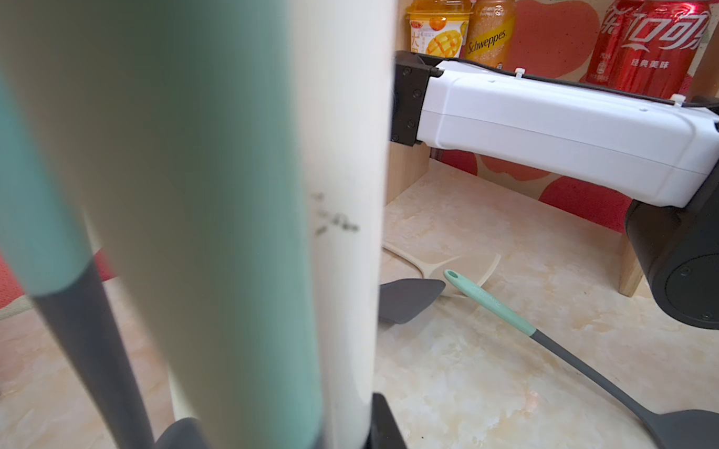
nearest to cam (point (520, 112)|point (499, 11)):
Point (520, 112)
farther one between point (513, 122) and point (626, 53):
Point (626, 53)
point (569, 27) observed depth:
65.2 cm
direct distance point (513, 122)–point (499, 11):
37.1 cm
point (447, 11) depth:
50.7 cm
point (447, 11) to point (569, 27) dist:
29.0 cm
